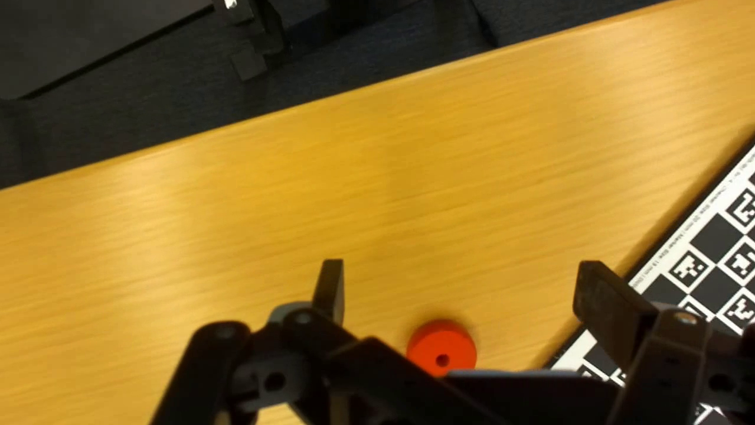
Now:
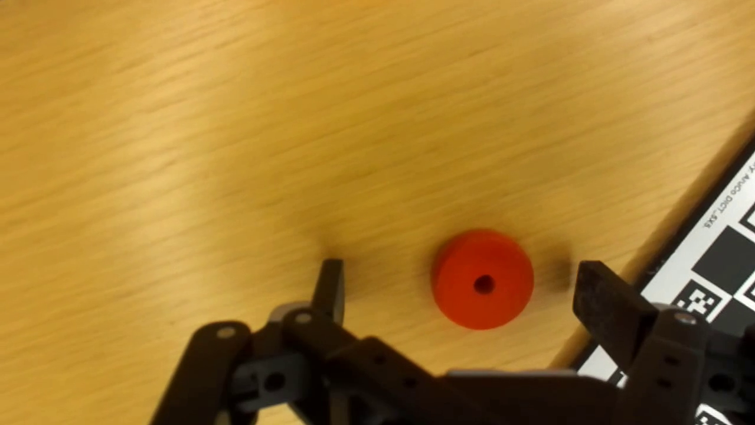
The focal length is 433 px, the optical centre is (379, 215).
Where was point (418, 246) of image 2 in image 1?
[399, 328]
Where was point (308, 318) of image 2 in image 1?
on the gripper
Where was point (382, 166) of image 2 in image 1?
[379, 274]
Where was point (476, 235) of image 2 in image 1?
[439, 325]
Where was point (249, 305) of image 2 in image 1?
hidden
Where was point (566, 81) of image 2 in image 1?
[507, 230]
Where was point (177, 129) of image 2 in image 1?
[241, 242]
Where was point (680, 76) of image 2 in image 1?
[582, 232]
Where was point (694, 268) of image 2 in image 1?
[585, 356]
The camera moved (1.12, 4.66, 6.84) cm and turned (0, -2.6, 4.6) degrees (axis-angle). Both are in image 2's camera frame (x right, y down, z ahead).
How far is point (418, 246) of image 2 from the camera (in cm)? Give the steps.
In image 1: (399, 328)
Lens distortion: small
With the camera's turn undone = (399, 328) rotated by (0, 2.6, -4.6) degrees = (428, 326)
Shift in y = 326 - 246 = 80 px
Pixels from centre = 326 - 215 = 111 px
Depth = (focal length * move down - pixels from centre * move ahead) / shift = (433 * 4.66 - 111 * 6.84) / 80 = (2017.78 - 759.24) / 80 = 1258.54 / 80 = 15.7 cm
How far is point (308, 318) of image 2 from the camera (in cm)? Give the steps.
In image 1: it moves with the camera, so can't triangulate
Depth by eye ≈ 11.4 cm
